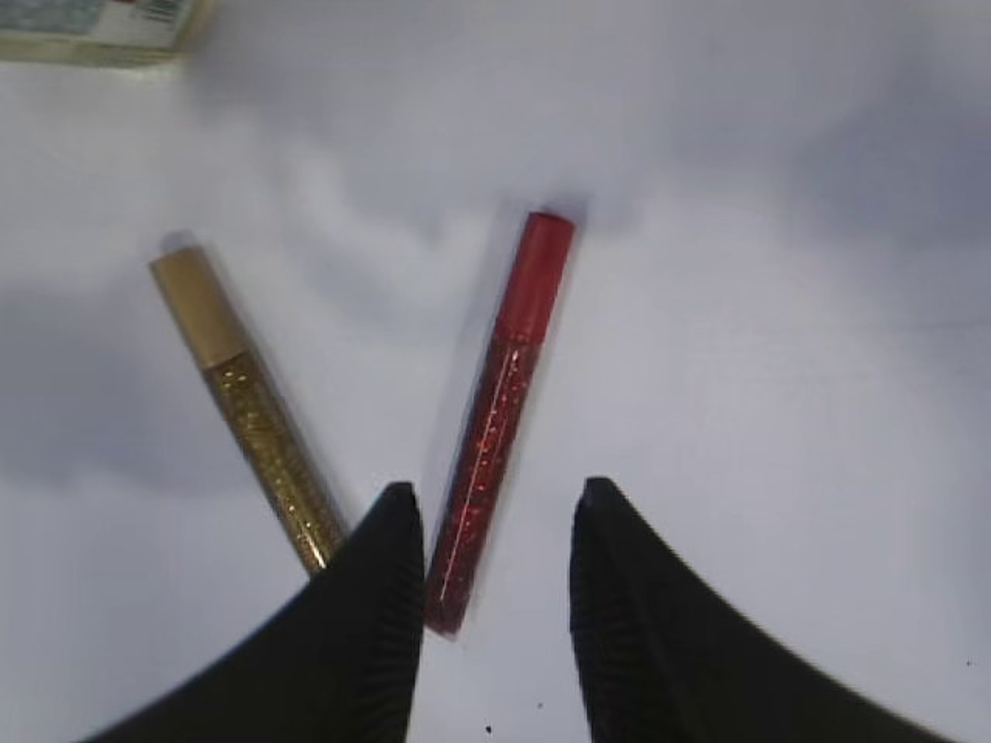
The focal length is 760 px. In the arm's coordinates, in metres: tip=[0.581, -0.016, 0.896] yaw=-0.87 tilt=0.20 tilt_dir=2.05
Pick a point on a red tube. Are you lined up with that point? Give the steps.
Red tube: at (500, 412)
Going straight down, the gripper lands at: (547, 323)
Gap right in the picture ≈ -0.011 m
Gap up in the picture ≈ -0.025 m
Picture right, in the arm's axes = (cos(yaw), sin(yaw)) = (cos(-0.87), sin(-0.87)) = (0.645, -0.764)
Picture up, in the arm's axes = (-sin(yaw), cos(yaw)) = (0.764, 0.645)
Move = gap right × picture right + gap up × picture up = -0.011 × (0.645, -0.764) + (-0.025) × (0.764, 0.645) = (-0.026, -0.008) m
Target = tip + move = (0.581, -0.016) + (-0.026, -0.008) = (0.555, -0.024) m
Length of the move = √((-0.026)² + (-0.008)²) = 0.027 m
Lined up (within 0.02 m)? 0.027 ≥ 0.02, so no
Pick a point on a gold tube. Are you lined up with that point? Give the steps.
Gold tube: at (250, 406)
Going straight down, the gripper lands at: (547, 323)
Gap right in the picture ≈ -0.083 m
Gap up in the picture ≈ -0.030 m
Picture right, in the arm's axes = (cos(yaw), sin(yaw)) = (cos(-0.87), sin(-0.87)) = (0.645, -0.764)
Picture up, in the arm's axes = (-sin(yaw), cos(yaw)) = (0.764, 0.645)
Move = gap right × picture right + gap up × picture up = -0.083 × (0.645, -0.764) + (-0.030) × (0.764, 0.645) = (-0.076, 0.044) m
Target = tip + move = (0.581, -0.016) + (-0.076, 0.044) = (0.505, 0.028) m
Length of the move = √((-0.076)² + 0.044²) = 0.088 m
Lined up (within 0.02 m)? 0.088 ≥ 0.02, so no
